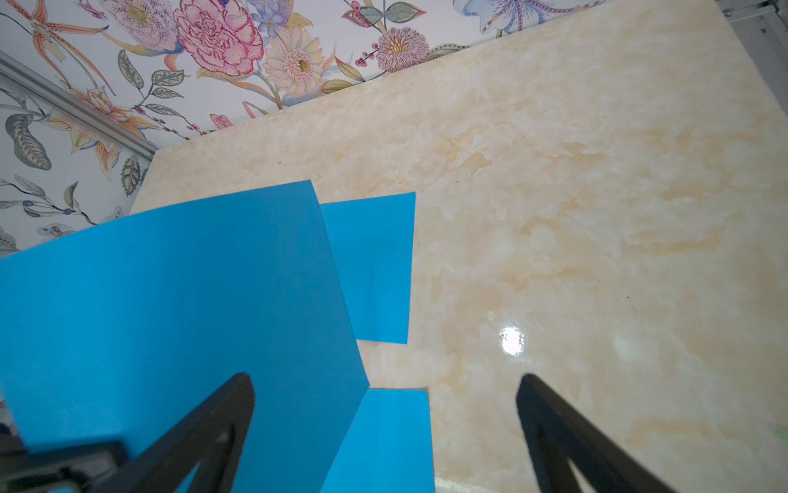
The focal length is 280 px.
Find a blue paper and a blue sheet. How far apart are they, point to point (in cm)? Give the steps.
Blue paper: pixel (370, 224), depth ≈ 40.6 cm
Blue sheet: pixel (384, 459), depth ≈ 28.9 cm
Difference in the image plane ≈ 23.6 cm
Depth difference = 40.6 - 28.9 = 11.7 cm
Distance = √(difference in the image plane² + depth difference²) = √(23.6² + 11.7²) = 26.3 cm
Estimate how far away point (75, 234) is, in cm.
10.0
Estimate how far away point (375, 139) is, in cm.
46.6
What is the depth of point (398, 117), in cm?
46.7
